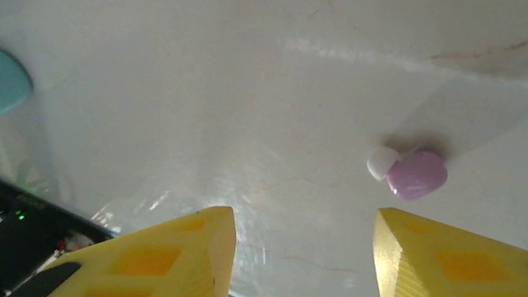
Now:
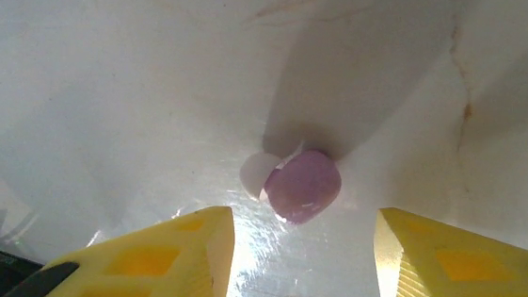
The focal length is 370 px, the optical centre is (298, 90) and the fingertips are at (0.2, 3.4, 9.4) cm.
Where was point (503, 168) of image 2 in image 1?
out of view
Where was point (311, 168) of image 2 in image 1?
[426, 163]
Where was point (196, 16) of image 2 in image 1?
[384, 47]
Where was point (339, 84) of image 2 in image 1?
[468, 110]
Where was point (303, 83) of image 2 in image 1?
[442, 105]
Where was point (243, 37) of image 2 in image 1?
[413, 67]
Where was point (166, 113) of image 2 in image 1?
[315, 104]
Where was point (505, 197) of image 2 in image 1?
out of view
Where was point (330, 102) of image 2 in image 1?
[457, 120]
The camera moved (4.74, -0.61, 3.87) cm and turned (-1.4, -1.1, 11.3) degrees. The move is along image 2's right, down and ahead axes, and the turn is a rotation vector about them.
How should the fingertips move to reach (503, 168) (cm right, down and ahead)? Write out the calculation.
In image 1: out of view, so can't triangulate
Depth by eye ~ 7.5 cm
Right of the camera = (x - centre x) * depth / focal length = (503 - 298) * 7.5 / 370 = 4.2 cm
Down from the camera = (y - centre y) * depth / focal length = (168 - 90) * 7.5 / 370 = 1.6 cm
Offset = (right, down, depth) - fingertips = (4.2, 1.6, 7.5) - (0.2, 3.4, 9.4) = (4.0, -1.8, -1.9) cm
If I closed now, would that point be between the fingertips? no
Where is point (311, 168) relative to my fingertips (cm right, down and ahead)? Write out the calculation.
In image 1: (426, 163)
Lens distortion: small
Corrected for the turn = (426, 163) rotated by (1.4, 1.1, -11.3) degrees = (444, 127)
Parallax in x = 444 - 311 = 133 px
Pixels from centre = 444 - 298 = 146 px
Depth = (focal length * move right - pixels from centre * move ahead) / parallax = (370 * 4.74 - 146 * 3.87) / 133 = (1753.8 - 565.02) / 133 = 1188.78 / 133 = 8.9 cm
Right of the camera = (x - centre x) * depth / focal length = (311 - 298) * 8.9 / 370 = 0.3 cm
Down from the camera = (y - centre y) * depth / focal length = (168 - 90) * 8.9 / 370 = 1.9 cm
Offset = (right, down, depth) - fingertips = (0.3, 1.9, 8.9) - (0.2, 3.4, 9.4) = (0.1, -1.5, -0.5) cm
If I closed now, would that point be between the fingertips? maybe
